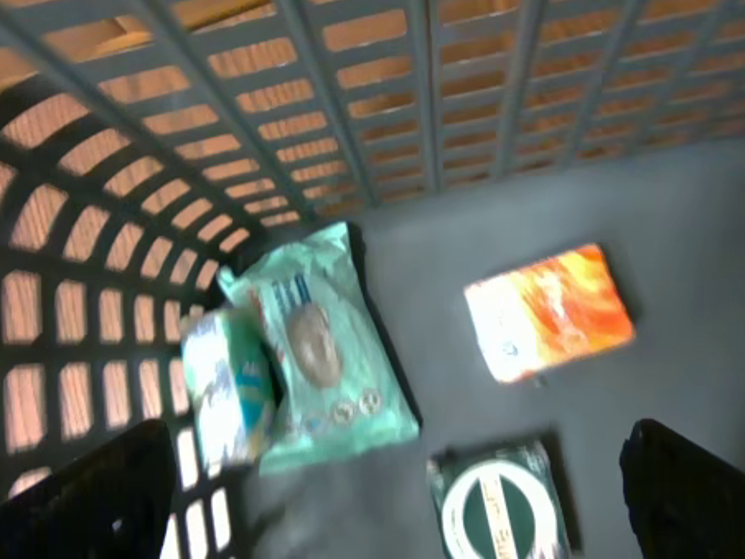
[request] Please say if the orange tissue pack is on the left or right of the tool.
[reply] right
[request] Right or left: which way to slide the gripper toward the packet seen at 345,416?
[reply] left
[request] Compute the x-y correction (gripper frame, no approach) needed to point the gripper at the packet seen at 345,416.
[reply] left by 2.4 cm, down by 12.1 cm
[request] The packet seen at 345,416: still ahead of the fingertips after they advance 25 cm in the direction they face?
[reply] no
